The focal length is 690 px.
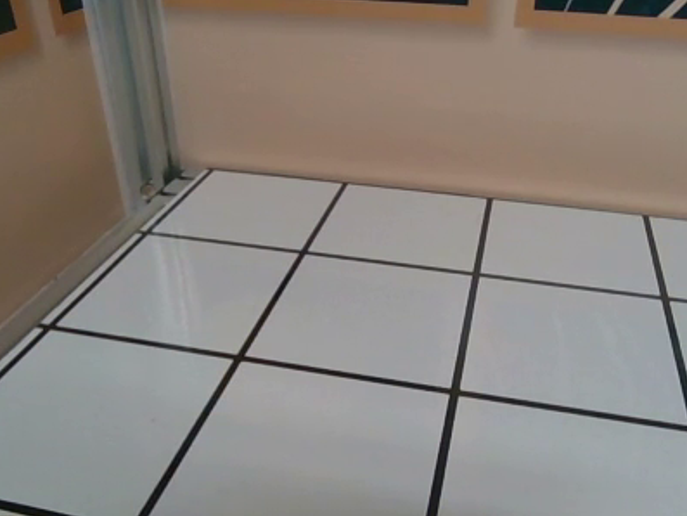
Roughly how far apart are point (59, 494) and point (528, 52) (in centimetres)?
37.8

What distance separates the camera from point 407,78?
1.590ft

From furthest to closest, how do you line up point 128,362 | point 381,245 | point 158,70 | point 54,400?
point 158,70
point 381,245
point 128,362
point 54,400

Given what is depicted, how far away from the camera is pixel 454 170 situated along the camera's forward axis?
0.509m

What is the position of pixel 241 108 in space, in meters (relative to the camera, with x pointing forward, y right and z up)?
(0.527, -0.077, 0.112)

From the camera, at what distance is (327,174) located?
53.5 centimetres

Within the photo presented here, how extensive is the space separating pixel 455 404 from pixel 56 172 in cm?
31.2

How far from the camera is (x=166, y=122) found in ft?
1.772

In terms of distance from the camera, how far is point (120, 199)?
1.732 feet

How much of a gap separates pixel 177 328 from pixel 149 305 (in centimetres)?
2.7

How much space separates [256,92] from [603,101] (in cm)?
24.5

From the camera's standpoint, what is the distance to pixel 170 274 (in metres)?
0.381

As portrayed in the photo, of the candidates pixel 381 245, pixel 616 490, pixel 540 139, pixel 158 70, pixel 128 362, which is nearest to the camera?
pixel 616 490

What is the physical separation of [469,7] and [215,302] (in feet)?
0.836

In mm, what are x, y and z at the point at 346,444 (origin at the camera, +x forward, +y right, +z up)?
(267, 1, -74)

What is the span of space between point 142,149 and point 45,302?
206 millimetres

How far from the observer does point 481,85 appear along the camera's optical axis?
1.552 feet

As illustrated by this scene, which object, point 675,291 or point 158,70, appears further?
point 158,70

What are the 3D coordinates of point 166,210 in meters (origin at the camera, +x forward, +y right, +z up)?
(0.450, -0.114, 0.030)

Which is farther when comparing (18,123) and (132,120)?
(132,120)

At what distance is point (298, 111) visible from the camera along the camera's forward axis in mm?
517

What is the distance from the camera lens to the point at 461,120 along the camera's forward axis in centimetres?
48.9
